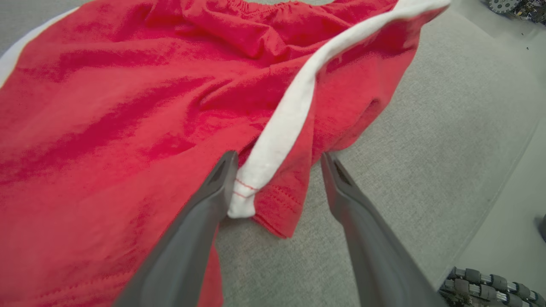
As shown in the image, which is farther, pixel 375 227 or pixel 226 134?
pixel 226 134

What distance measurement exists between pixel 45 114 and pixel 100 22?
0.267 feet

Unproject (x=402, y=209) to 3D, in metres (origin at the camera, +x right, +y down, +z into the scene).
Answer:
(0.096, 0.047, 0.155)

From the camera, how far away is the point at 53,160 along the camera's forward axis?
0.368 ft

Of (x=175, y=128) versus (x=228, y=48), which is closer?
(x=175, y=128)

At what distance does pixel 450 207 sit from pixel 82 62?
29.9cm

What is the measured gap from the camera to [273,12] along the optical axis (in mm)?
177

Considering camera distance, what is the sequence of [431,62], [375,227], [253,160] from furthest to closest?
[431,62], [253,160], [375,227]

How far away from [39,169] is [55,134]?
0.021 metres

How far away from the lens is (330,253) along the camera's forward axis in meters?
0.129

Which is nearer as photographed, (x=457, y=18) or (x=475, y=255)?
(x=475, y=255)

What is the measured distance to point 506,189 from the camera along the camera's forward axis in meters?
0.199

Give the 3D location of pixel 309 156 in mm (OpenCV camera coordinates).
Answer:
(19, 5, 110)

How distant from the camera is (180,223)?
0.066m

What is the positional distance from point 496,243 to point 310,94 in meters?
0.218

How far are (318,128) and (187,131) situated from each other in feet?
0.275

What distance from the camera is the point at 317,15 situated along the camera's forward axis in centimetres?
16.7

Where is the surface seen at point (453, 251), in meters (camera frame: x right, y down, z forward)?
(0.138, 0.081, 0.155)

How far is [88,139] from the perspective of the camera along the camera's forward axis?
11.9 centimetres

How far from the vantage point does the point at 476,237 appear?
0.548ft

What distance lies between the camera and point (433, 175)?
176 millimetres

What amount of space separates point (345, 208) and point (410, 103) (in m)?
0.181

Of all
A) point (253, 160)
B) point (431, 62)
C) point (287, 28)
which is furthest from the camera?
point (431, 62)
